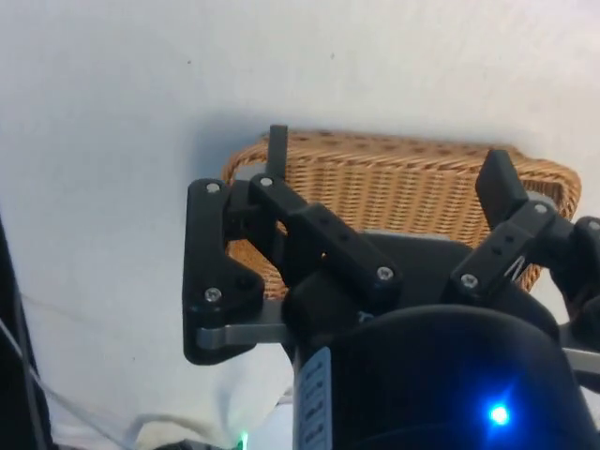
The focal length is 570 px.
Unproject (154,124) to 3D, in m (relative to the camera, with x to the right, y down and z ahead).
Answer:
(-0.127, -0.095, 0.492)

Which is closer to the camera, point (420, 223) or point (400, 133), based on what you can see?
point (400, 133)

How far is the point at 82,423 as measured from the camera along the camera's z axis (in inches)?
32.18

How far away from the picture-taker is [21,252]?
1.947 feet

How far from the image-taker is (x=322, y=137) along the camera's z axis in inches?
19.08

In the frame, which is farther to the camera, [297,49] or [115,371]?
[115,371]

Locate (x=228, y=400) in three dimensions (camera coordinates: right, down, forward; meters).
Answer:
(-0.101, 0.228, 0.785)

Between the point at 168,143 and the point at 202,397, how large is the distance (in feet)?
1.33

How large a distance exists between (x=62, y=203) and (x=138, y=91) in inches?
5.98

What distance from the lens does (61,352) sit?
707 millimetres

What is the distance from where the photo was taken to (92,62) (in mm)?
454

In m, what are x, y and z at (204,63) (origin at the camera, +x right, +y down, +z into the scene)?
(-0.077, -0.136, 0.455)

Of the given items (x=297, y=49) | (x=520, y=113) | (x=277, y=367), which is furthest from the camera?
(x=277, y=367)

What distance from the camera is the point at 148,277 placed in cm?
62.0

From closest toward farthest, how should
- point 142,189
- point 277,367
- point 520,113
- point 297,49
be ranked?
point 297,49 < point 520,113 < point 142,189 < point 277,367

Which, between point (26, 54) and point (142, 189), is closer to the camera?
point (26, 54)

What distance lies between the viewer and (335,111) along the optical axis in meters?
0.49

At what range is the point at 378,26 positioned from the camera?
0.44 metres

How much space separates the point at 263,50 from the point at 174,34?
2.70 inches

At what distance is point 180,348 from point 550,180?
46.5cm

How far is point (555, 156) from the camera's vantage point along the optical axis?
1.710ft

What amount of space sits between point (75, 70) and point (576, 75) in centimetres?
40.3

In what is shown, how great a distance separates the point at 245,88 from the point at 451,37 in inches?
6.60
